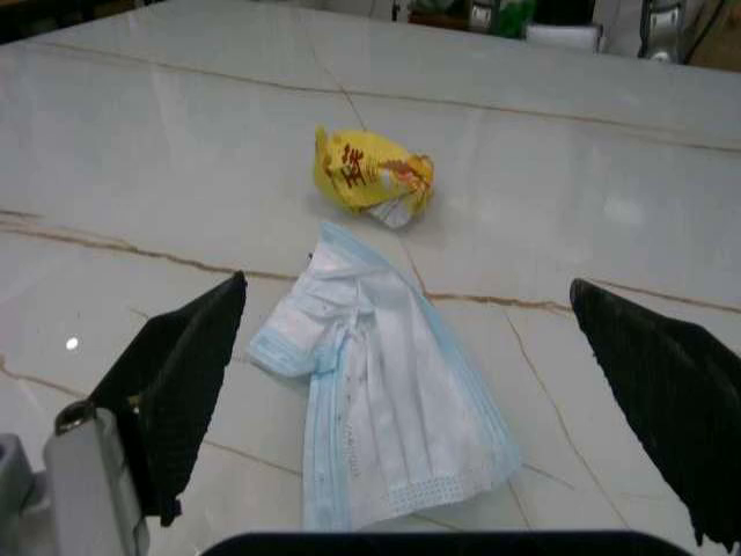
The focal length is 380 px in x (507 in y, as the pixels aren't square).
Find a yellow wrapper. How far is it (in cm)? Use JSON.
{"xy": [368, 174], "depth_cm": 27.6}
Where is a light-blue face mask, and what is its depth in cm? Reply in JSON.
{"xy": [408, 434], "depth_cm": 18.1}
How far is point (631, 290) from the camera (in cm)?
23.7
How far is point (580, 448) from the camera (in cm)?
17.4
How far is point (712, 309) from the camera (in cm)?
22.7
